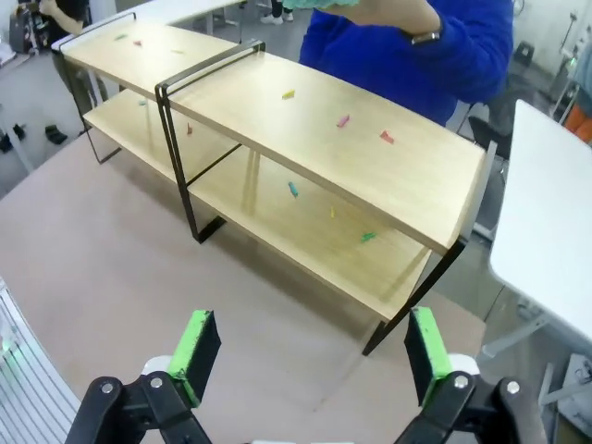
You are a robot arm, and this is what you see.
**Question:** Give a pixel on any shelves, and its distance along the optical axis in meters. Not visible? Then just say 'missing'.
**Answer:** (342, 139), 0.375 m

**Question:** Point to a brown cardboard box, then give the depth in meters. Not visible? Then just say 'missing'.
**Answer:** missing

